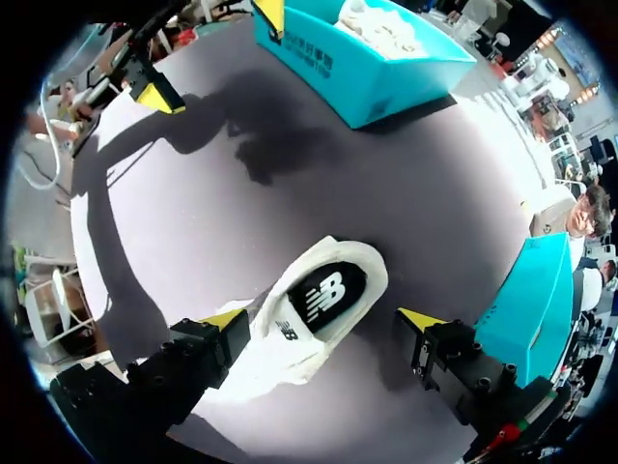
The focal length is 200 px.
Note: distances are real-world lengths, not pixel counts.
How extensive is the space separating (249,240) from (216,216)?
0.059 m

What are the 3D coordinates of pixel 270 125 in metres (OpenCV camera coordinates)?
(-0.080, -0.174, 0.273)

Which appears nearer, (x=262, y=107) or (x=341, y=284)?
(x=341, y=284)

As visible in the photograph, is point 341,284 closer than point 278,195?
Yes

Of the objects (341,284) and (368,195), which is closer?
(341,284)

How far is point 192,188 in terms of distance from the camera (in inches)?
9.80

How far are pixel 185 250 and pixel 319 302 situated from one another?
7.73 inches

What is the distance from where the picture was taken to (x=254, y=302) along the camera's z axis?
0.242 metres

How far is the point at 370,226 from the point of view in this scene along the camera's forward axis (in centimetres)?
27.2

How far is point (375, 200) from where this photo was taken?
0.910 feet

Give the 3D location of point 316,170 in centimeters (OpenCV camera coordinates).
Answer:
(-0.9, -9.3, 27.2)

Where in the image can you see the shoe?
[359,263]

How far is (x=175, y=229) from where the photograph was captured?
9.42 inches

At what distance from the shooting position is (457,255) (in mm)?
286

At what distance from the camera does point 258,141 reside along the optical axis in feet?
0.879

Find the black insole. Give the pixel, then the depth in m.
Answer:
(323,293), 0.209 m

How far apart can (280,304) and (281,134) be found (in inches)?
9.39

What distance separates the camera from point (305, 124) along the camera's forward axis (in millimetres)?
279

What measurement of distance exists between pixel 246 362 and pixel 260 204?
0.725ft
